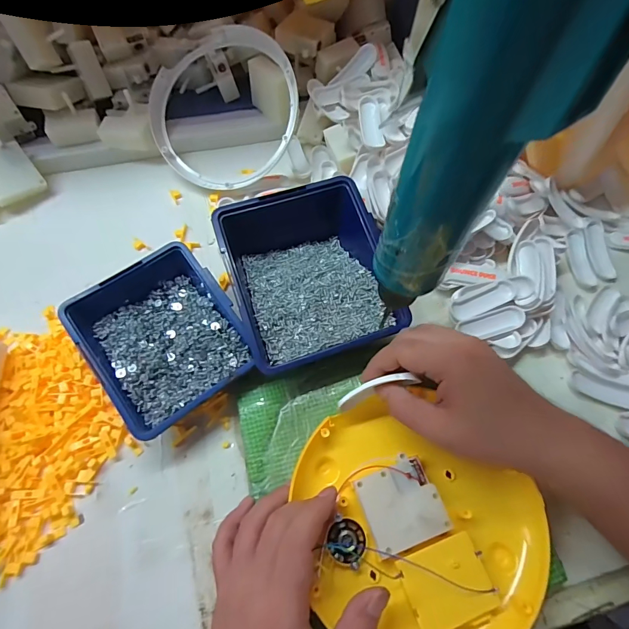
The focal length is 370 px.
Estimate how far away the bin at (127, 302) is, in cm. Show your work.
Opposite edges: (121, 271), (203, 403)
Actual size ~ 14.1 cm
Size in pixels = sqrt((203 - 121)**2 + (403 - 271)**2) = 155 px
Distance = focal length * actual size / size in pixels = 370 * 14.1 / 155 = 33.7 cm
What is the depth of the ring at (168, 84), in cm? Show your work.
Opposite edges: (226, 25), (225, 191)
Actual size ~ 20.4 cm
Size in pixels = sqrt((226 - 225)**2 + (191 - 25)**2) = 166 px
Distance = focal length * actual size / size in pixels = 370 * 20.4 / 166 = 45.5 cm
